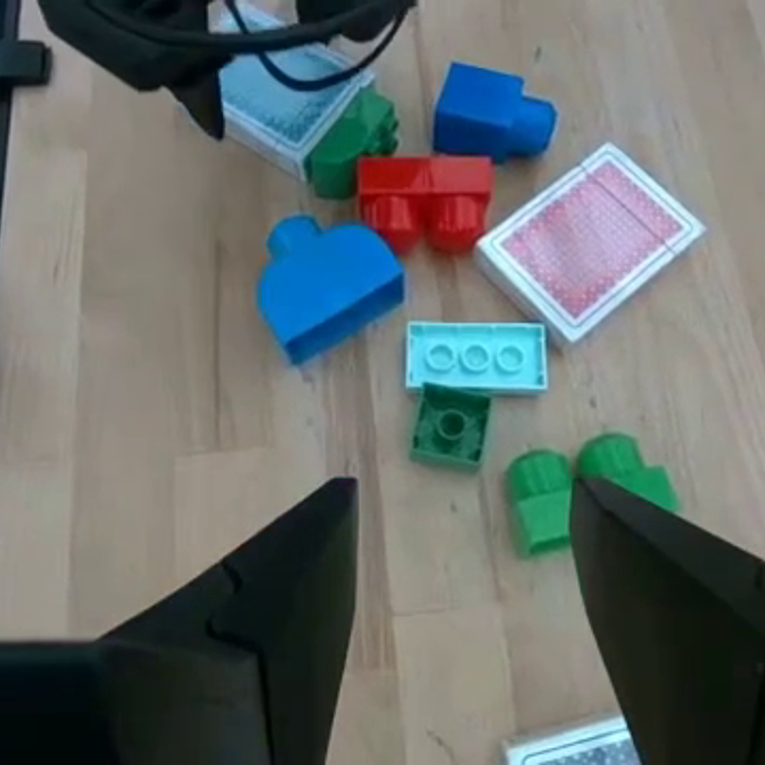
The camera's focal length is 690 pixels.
Q: Do you know how far the fingertips are from the playing card at pixel (x=570, y=256)?
A: 0.239m
